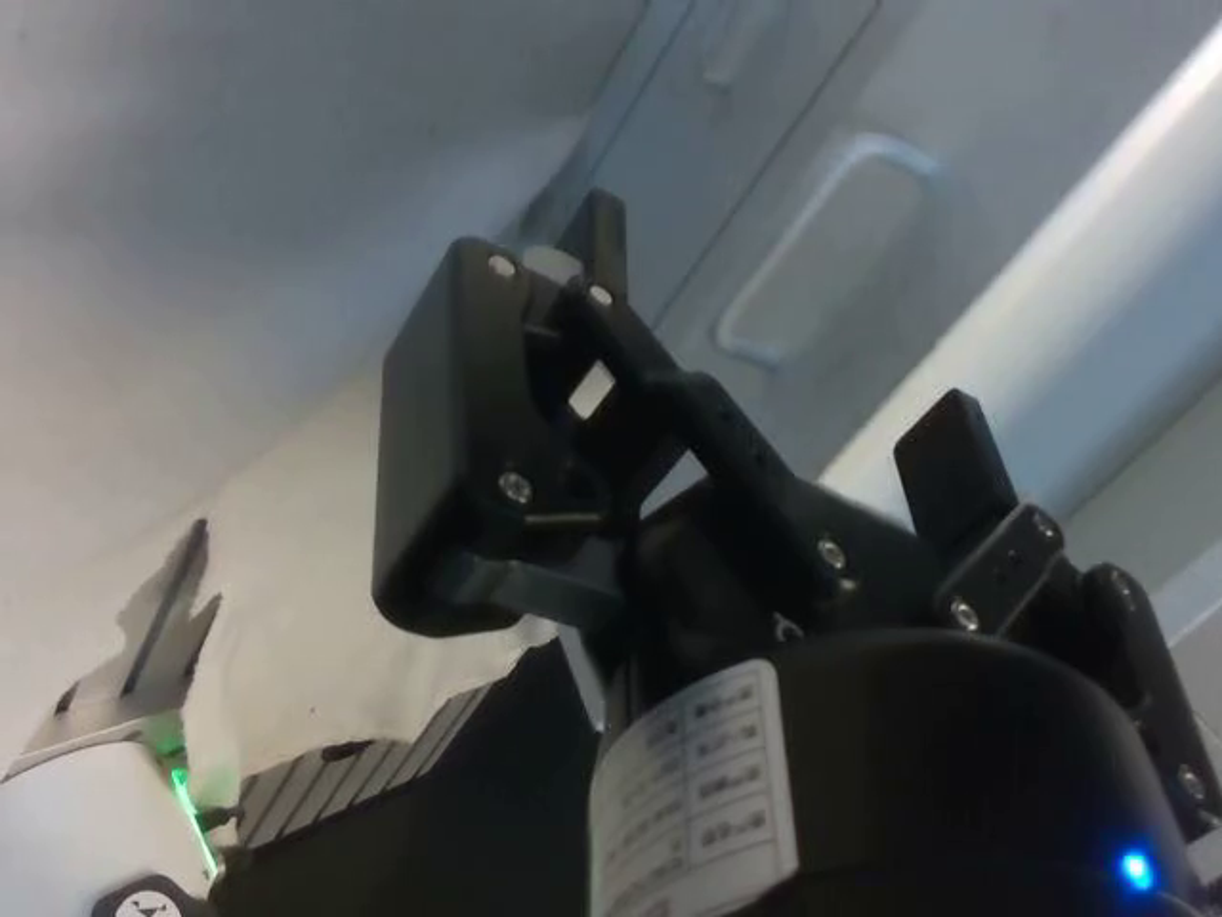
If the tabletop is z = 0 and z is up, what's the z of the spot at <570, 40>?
0.0 centimeters
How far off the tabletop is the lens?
34.1 centimeters
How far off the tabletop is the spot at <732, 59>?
5.7 centimeters
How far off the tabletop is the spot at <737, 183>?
9.1 centimeters
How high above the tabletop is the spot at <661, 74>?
2.6 centimeters
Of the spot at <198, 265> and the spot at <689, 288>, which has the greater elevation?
the spot at <689, 288>
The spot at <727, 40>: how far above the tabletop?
5.3 centimeters
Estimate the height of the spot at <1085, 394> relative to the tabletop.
25.8 centimeters
